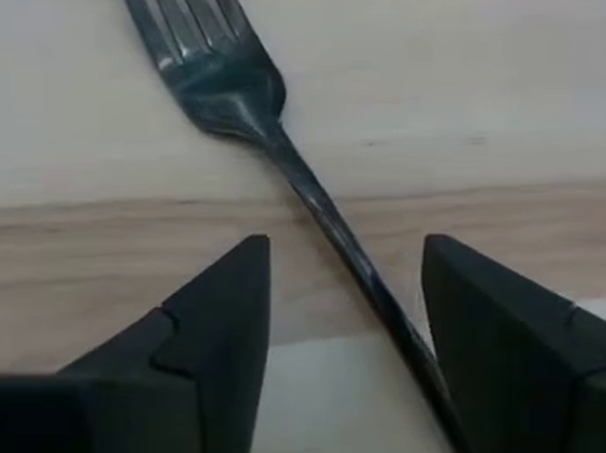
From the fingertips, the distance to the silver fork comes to 0.05 meters.
